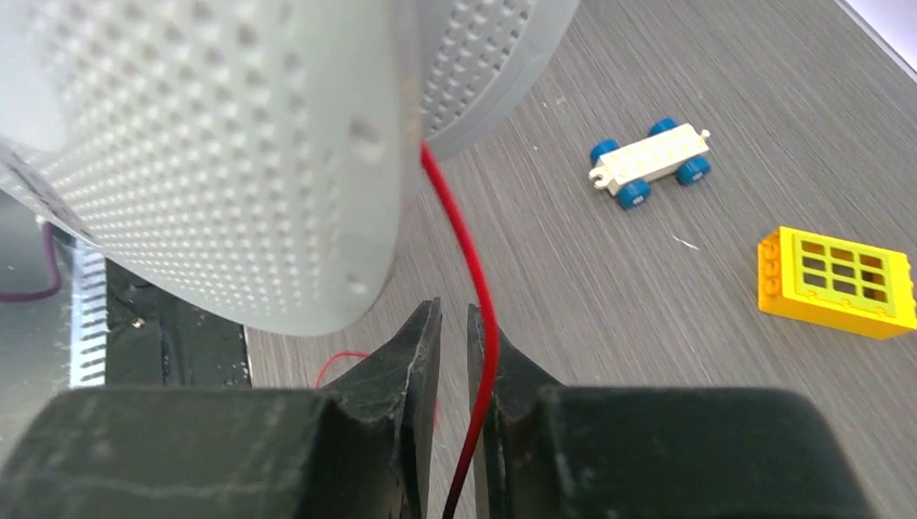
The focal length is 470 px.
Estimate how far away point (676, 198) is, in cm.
42.2
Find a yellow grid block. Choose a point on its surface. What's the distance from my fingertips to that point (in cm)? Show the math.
Where the fingertips would meet: at (451, 314), depth ≈ 14.9 cm
Yellow grid block: at (835, 283), depth ≈ 35.4 cm
Forward = object depth − fingertip depth = 35.4 − 14.9 = 20.5 cm
Right of the fingertips ≈ 28.9 cm
Down from the fingertips ≈ 0.1 cm
Total distance = √(forward² + right² + down²) = √(20.5² + 28.9² + 0.1²) = 35.4 cm
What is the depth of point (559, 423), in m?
0.035
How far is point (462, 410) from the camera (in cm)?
34.3
